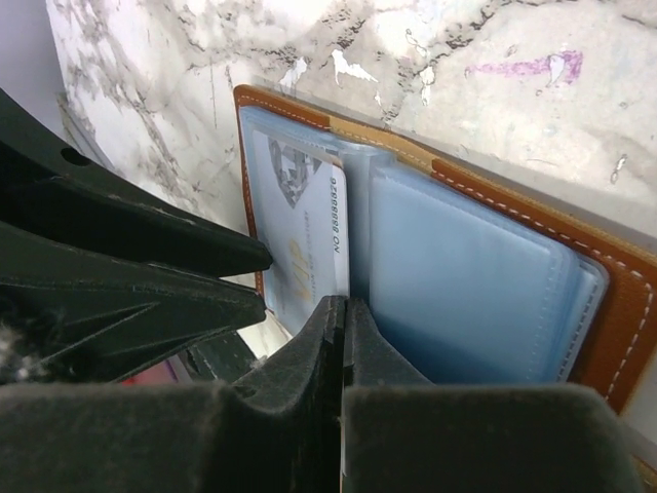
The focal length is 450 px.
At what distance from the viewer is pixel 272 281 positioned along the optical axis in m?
0.20

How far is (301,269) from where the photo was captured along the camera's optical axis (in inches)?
6.63

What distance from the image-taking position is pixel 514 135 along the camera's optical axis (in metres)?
0.09

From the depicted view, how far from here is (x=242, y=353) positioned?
0.933 ft

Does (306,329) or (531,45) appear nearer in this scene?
(531,45)

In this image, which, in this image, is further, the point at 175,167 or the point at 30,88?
the point at 30,88

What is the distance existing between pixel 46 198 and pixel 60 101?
48.5cm

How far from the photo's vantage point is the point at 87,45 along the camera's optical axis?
0.38 metres

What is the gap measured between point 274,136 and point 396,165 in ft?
0.17

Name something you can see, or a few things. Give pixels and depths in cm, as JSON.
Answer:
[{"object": "blue sleeves", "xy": [468, 277], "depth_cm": 10.5}]

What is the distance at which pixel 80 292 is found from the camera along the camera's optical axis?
0.15 meters

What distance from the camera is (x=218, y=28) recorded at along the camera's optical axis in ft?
0.62

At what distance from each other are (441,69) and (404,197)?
32 millimetres

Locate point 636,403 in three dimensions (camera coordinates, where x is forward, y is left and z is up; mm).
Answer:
(86, -64, -32)

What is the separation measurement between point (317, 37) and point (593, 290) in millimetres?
107

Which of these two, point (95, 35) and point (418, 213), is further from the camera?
point (95, 35)

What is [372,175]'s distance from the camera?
123 mm

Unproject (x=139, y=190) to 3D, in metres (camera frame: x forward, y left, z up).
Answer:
(0.173, 0.071, 0.021)
